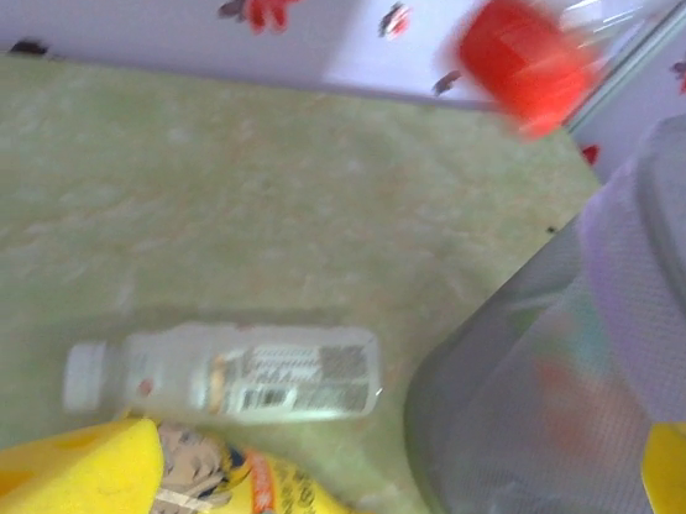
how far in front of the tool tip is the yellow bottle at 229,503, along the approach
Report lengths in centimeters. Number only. 9.3
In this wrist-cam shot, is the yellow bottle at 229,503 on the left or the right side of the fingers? left
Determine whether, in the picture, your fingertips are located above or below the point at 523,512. above
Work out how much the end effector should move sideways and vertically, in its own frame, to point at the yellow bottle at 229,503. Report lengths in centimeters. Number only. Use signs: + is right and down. [-9.3, 16.8]
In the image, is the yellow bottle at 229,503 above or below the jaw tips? below
